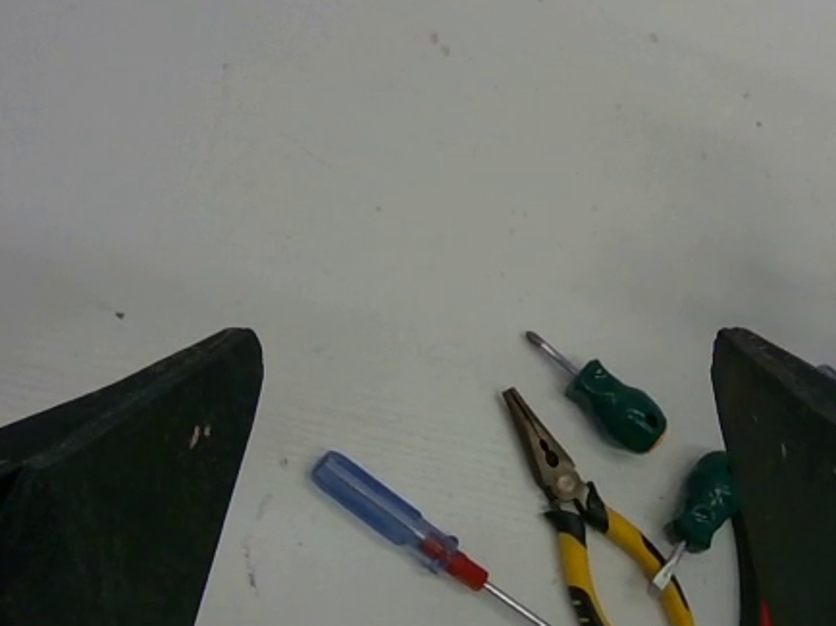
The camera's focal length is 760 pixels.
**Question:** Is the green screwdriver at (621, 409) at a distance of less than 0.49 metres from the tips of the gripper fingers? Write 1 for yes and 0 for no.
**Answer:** 1

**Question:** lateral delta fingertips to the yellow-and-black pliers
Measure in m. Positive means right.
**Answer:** +0.028

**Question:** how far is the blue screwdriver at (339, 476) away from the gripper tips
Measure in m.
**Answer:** 0.247

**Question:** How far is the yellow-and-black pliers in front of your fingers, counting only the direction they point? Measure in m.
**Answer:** 0.090

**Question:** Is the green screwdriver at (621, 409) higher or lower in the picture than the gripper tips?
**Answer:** lower

